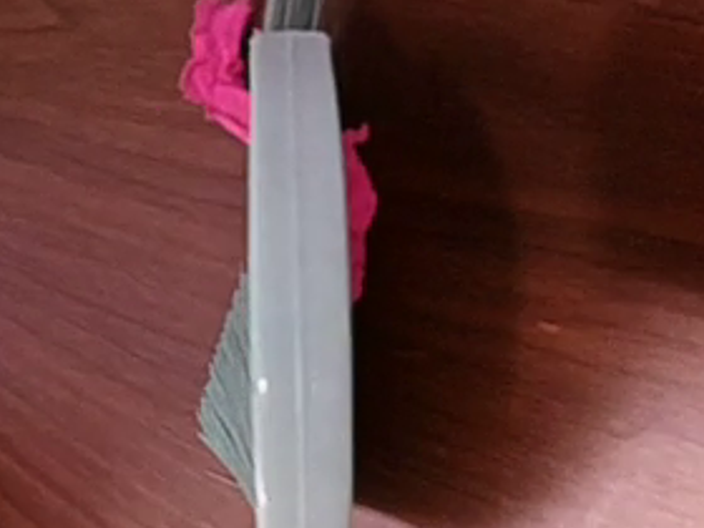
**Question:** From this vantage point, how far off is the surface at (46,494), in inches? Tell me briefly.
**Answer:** Looks like 10.3 inches.

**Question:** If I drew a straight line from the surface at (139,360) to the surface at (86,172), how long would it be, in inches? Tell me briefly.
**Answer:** About 2.1 inches.

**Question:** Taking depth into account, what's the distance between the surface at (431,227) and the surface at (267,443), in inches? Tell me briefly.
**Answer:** It comes to 3.7 inches.

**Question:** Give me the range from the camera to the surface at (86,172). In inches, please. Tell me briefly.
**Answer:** It's roughly 8.8 inches from the lens.

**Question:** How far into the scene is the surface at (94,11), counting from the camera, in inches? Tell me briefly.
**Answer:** 8.4 inches or so.

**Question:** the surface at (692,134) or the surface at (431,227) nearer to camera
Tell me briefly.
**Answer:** The surface at (692,134) is the nearer one.

